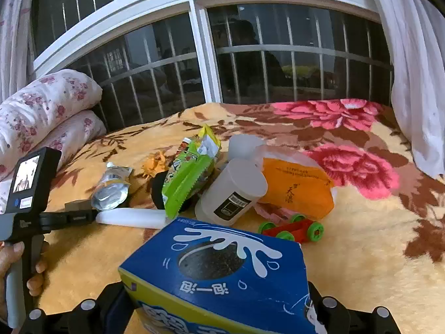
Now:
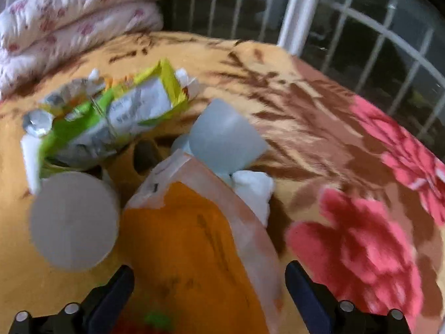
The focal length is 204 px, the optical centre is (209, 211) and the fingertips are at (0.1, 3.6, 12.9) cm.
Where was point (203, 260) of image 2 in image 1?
[293, 178]
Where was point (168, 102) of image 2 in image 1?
[216, 145]
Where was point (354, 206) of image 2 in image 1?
[316, 151]
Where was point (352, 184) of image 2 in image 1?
[307, 145]
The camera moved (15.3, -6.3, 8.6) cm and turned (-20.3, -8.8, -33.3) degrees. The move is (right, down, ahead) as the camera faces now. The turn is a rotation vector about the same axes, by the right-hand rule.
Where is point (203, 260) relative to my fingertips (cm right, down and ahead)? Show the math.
Same point in image 1: (293, 178)
Lens distortion: too large to triangulate
Depth by eye: about 9.7 cm
Right of the camera = (x - centre x) * depth / focal length = (203 - 209) * 9.7 / 204 = -0.3 cm
Down from the camera = (y - centre y) * depth / focal length = (260 - 211) * 9.7 / 204 = 2.3 cm
From the fingertips = (right, down, depth) - fingertips = (-0.3, 2.3, 9.7) - (0.1, 3.6, 12.9) = (-0.4, -1.3, -3.2) cm
Between the fingers? no
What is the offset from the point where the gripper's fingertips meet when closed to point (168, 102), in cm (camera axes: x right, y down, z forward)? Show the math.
Same point in image 1: (216, 145)
Lens distortion: large, but it mostly cancels out here
Corrected for the turn = (216, 145) rotated by (20.3, 8.8, 33.3) degrees = (318, 81)
Disparity in x = 318 - 168 = 150 px
Pixels from centre = 318 - 209 = 109 px
Depth = (focal length * move right - pixels from centre * move ahead) / disparity = (204 * 15.3 - 109 * 8.6) / 150 = (3121.2 - 937.4) / 150 = 2183.8 / 150 = 14.6 cm
Right of the camera: about -3.3 cm
Down from the camera: about -8.9 cm
From the fingertips = (right, down, depth) - fingertips = (-3.3, -8.9, 14.6) - (0.1, 3.6, 12.9) = (-3.4, -12.5, 1.7) cm
Between the fingers? no
